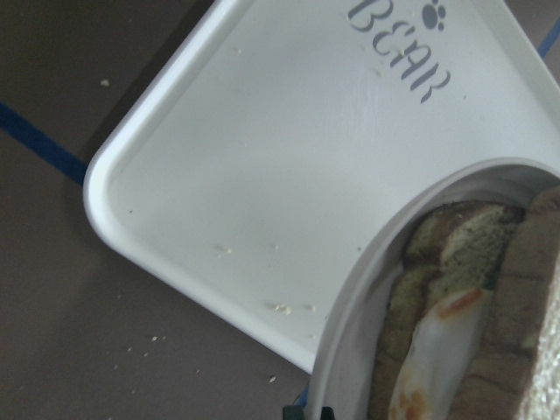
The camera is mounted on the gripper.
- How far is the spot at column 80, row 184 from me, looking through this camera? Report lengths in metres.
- 0.197 metres
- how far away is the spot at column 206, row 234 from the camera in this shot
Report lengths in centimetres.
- 22.3 centimetres
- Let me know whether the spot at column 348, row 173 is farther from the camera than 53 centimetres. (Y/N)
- N
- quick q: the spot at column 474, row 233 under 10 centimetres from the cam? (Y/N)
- N
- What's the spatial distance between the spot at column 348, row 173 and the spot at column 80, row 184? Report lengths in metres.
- 0.152 metres
